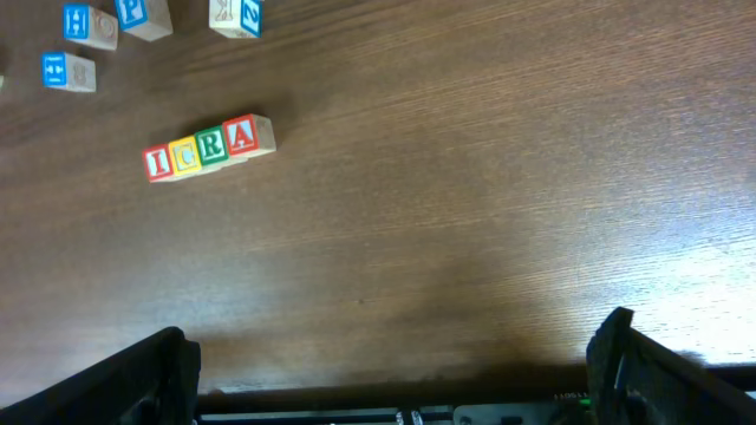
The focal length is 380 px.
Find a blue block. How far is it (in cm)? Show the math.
Position in the image: (53, 59)
Edges: (54, 52), (54, 86)
Size in pixels = 86 - 52 = 34 px
Physical size ~ 3.2 cm
Distance from the camera = focal length * physical size / size in pixels = 380 * 3.2 / 34 = 35.8 cm
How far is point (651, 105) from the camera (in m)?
0.271
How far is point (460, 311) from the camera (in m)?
0.323
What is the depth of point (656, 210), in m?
0.278
